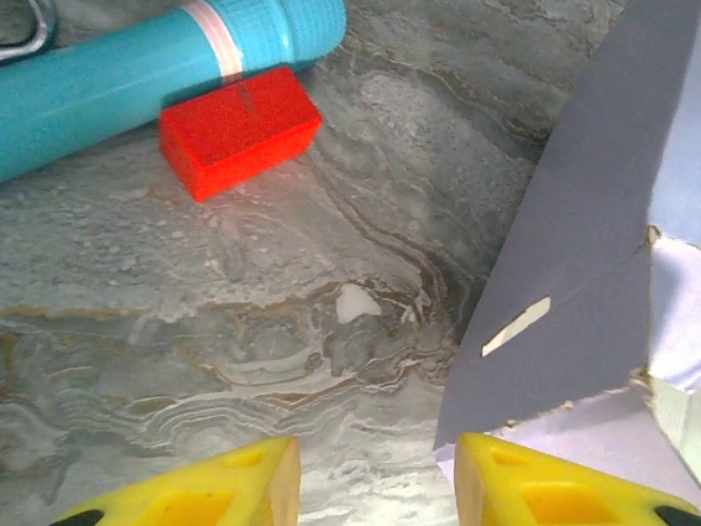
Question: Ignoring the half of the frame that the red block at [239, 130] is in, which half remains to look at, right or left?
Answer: right

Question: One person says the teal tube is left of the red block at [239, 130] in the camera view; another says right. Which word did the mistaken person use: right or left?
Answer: right

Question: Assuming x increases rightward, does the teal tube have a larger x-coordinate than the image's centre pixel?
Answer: no

